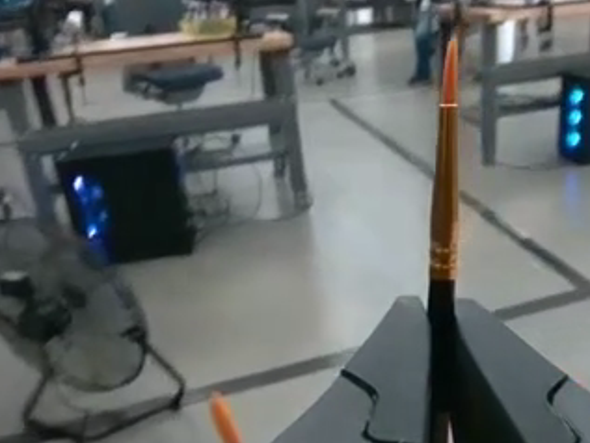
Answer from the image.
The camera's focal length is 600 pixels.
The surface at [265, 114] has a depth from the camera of 285 centimetres.
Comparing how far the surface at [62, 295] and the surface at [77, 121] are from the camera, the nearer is the surface at [62, 295].
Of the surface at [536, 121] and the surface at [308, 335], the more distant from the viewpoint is the surface at [536, 121].
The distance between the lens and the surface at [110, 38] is 305 centimetres.
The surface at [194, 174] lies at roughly 316 centimetres from the camera.
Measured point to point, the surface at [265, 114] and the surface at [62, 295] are 146 centimetres apart.
